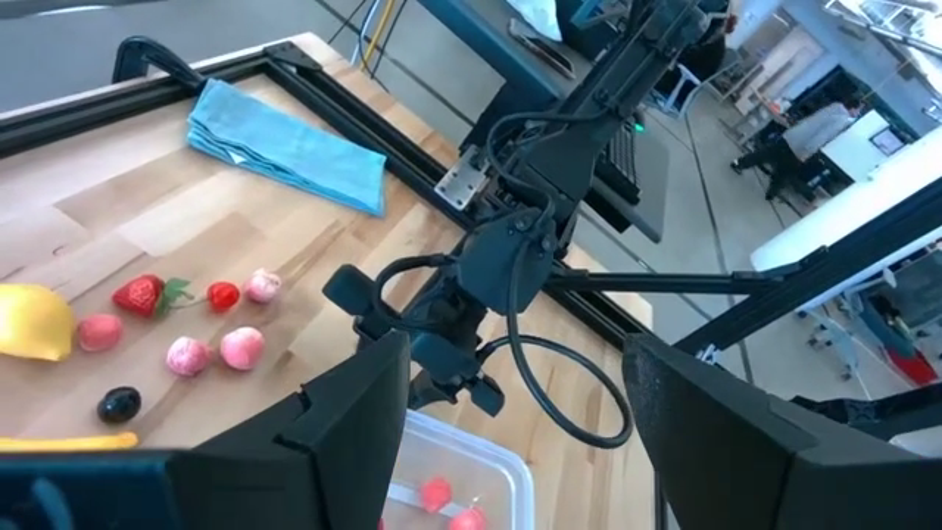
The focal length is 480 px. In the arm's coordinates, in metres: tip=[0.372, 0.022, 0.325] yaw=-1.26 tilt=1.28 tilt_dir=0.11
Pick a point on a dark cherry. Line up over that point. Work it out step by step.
Dark cherry: at (119, 405)
Spot straight below the gripper: below the picture
Offset right in the picture ≈ -0.098 m
Offset up in the picture ≈ 0.109 m
Picture right, in the arm's axes = (cos(yaw), sin(yaw)) = (cos(-1.26), sin(-1.26)) = (0.306, -0.952)
Picture up, in the arm's axes = (-sin(yaw), cos(yaw)) = (0.952, 0.306)
Move = offset right * picture right + offset up * picture up = -0.098 * (0.306, -0.952) + 0.109 * (0.952, 0.306) = (0.074, 0.127) m
New position = tip + move = (0.372, 0.022) + (0.074, 0.127) = (0.446, 0.149) m
Length of the move = sqrt(0.074^2 + 0.127^2) = 0.147 m
Lined up before the move (within 0.02 m)? 0.147 >= 0.02, so no
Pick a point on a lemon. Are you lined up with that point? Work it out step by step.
Lemon: at (37, 321)
Spot straight below the gripper: below the picture
Offset right in the picture ≈ -0.164 m
Offset up in the picture ≈ 0.138 m
Picture right, in the arm's axes = (cos(yaw), sin(yaw)) = (cos(-1.26), sin(-1.26)) = (0.306, -0.952)
Picture up, in the arm's axes = (-sin(yaw), cos(yaw)) = (0.952, 0.306)
Move = offset right * picture right + offset up * picture up = -0.164 * (0.306, -0.952) + 0.138 * (0.952, 0.306) = (0.081, 0.198) m
New position = tip + move = (0.372, 0.022) + (0.081, 0.198) = (0.453, 0.220) m
Length of the move = sqrt(0.081^2 + 0.198^2) = 0.214 m
Lined up (within 0.02 m)? 0.214 >= 0.02, so no
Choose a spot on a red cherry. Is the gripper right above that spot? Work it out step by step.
Red cherry: at (224, 292)
Spot straight below the gripper: below the picture
Offset right in the picture ≈ -0.078 m
Offset up in the picture ≈ 0.224 m
Picture right, in the arm's axes = (cos(yaw), sin(yaw)) = (cos(-1.26), sin(-1.26)) = (0.306, -0.952)
Picture up, in the arm's axes = (-sin(yaw), cos(yaw)) = (0.952, 0.306)
Move = offset right * picture right + offset up * picture up = -0.078 * (0.306, -0.952) + 0.224 * (0.952, 0.306) = (0.189, 0.143) m
New position = tip + move = (0.372, 0.022) + (0.189, 0.143) = (0.561, 0.165) m
Length of the move = sqrt(0.189^2 + 0.143^2) = 0.237 m
Lined up (within 0.02 m)? 0.237 >= 0.02, so no
